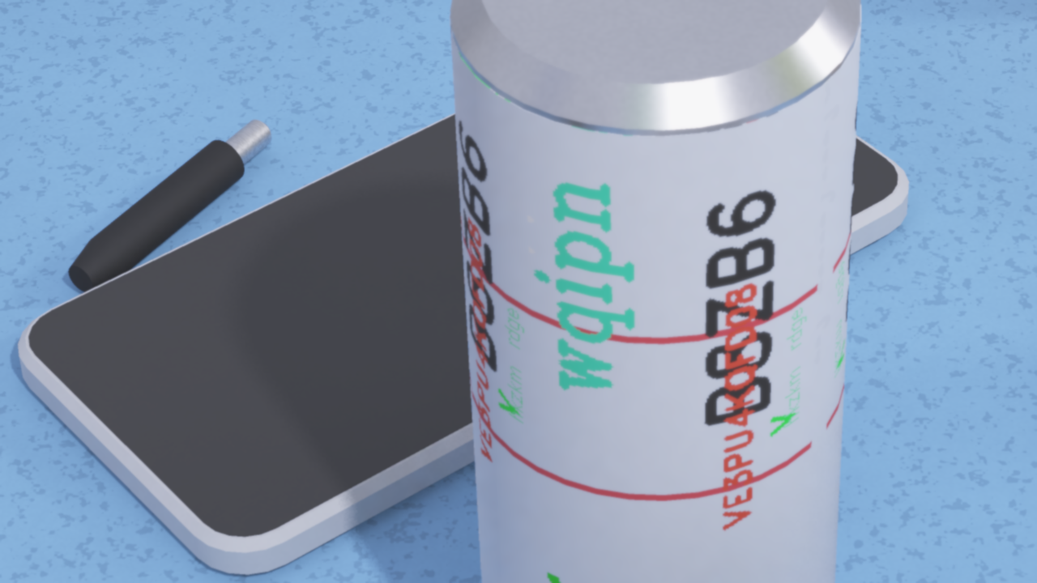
Can you tell how far the spot at column 475, row 543 is from the camera in centimetres?
About 51.8 centimetres from the camera.
What's the front-to-back distance from the spot at column 690, row 245 to the spot at column 81, row 321, relative to the camera in centimetres?
My estimate is 15.1 centimetres.
The spot at column 876, row 182 vs the spot at column 776, row 274: is the first one nearer the camera? True or false?
False.
Determine whether the plug at column 167, row 207 is located at a distance greater than 85 centimetres from the camera. True or false?
False.
